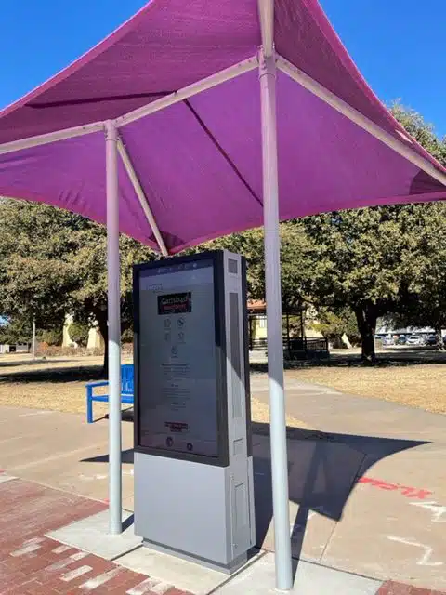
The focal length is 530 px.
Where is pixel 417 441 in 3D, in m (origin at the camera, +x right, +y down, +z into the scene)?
(2.79, 2.06, 7.58)

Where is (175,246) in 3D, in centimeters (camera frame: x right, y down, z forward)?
(-63, -67, 701)

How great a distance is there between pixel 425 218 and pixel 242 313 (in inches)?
702

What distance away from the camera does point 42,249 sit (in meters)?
17.6

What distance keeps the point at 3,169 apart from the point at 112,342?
2.17 meters

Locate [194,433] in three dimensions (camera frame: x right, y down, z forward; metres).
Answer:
(-0.20, 0.96, 3.74)

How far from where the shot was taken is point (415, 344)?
62781 millimetres

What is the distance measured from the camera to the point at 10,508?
5184 mm

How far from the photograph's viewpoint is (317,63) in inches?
138

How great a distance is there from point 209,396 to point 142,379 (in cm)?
70

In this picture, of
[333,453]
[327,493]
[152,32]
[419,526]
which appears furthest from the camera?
[333,453]

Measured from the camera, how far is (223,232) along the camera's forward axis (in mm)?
6926

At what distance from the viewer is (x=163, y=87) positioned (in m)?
4.09

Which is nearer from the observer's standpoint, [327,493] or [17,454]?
[327,493]

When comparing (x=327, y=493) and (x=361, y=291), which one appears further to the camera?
(x=361, y=291)

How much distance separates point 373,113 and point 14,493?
515 centimetres

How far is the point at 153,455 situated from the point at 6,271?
14290 mm

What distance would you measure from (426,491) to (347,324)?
5156 cm

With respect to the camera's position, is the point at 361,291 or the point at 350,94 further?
the point at 361,291

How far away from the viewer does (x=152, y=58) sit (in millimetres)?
3484

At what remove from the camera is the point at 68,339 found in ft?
204

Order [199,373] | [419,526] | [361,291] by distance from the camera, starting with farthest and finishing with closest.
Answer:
[361,291] → [419,526] → [199,373]

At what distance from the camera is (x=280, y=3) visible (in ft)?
9.43
